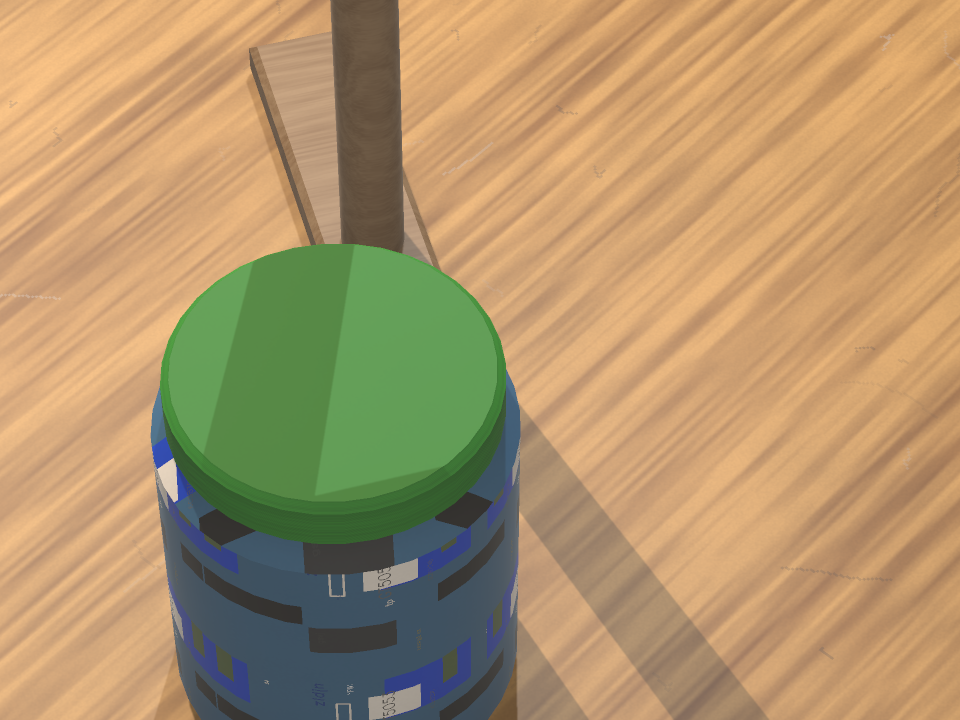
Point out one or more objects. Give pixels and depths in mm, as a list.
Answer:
- jar (339, 492): 768 mm

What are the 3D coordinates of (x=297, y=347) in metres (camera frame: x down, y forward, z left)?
(-0.003, 0.794, 0.041)

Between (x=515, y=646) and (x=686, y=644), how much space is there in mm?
45

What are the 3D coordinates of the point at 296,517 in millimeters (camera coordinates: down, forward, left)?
(35, 769, 40)

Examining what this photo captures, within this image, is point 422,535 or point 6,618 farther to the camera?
point 6,618

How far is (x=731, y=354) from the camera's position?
938 millimetres

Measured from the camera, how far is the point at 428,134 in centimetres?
98.8

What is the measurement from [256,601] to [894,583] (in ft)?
0.605

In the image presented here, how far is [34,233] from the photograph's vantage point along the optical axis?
3.166ft

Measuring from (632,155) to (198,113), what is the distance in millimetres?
124

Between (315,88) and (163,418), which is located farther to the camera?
(315,88)

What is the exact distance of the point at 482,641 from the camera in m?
0.829

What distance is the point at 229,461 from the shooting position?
773 millimetres

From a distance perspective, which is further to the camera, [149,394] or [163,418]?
[149,394]

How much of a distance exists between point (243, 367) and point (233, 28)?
24.5cm

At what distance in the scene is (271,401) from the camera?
0.784m

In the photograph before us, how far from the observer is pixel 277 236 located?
964 mm

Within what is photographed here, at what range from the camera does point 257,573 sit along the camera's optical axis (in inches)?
30.88
